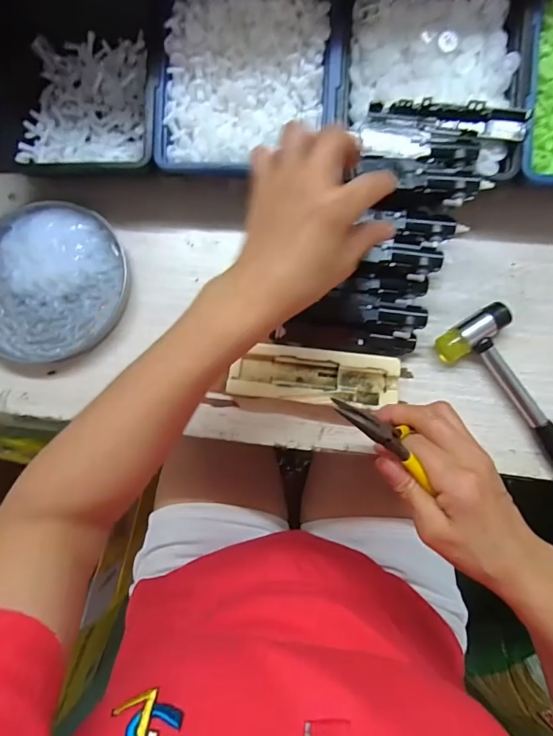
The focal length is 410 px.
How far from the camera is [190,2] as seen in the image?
12.82 inches

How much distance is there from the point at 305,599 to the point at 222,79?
423mm

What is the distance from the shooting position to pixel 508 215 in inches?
15.02

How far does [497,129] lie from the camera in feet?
1.012

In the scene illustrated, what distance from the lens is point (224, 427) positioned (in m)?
0.351

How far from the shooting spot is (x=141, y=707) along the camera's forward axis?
0.196m

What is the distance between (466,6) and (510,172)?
141mm

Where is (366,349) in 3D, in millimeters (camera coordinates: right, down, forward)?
(77, -16, 344)

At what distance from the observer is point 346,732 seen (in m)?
0.206

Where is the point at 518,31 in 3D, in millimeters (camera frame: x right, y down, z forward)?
(188, -263, 305)

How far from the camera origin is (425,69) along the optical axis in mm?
326

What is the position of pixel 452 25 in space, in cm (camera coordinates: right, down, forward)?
(14.3, -27.8, 32.0)

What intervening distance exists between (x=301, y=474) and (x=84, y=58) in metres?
0.511

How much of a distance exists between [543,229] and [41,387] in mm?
484

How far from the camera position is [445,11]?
1.037ft

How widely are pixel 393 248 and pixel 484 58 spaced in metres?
0.178

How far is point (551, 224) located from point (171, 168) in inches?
13.67

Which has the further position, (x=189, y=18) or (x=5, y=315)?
(x=5, y=315)

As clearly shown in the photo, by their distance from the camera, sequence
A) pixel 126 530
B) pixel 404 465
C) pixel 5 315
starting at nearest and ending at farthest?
pixel 404 465
pixel 5 315
pixel 126 530

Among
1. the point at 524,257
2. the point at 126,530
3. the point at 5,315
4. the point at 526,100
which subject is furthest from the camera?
the point at 126,530

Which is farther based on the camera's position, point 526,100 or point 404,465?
point 526,100

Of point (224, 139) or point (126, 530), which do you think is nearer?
point (224, 139)

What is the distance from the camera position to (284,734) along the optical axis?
20.3 cm
